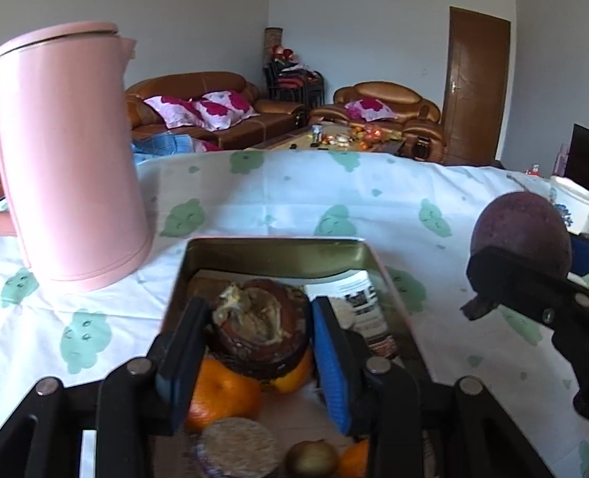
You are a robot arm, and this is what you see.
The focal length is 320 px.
The surface at (519,130) is at a depth of 3027 mm.
The nearer to the camera, of the surface at (395,265) and the surface at (149,421), is the surface at (149,421).
A string stretched from the surface at (42,59) to the surface at (149,421) would measure 240 mm.
From the camera's viewpoint, the farther of the surface at (60,68) and the surface at (314,112) is the surface at (314,112).
The surface at (42,59) lies at roughly 145 mm from the camera.
Seen from the camera, the surface at (124,357) lies at a depth of 187 mm.
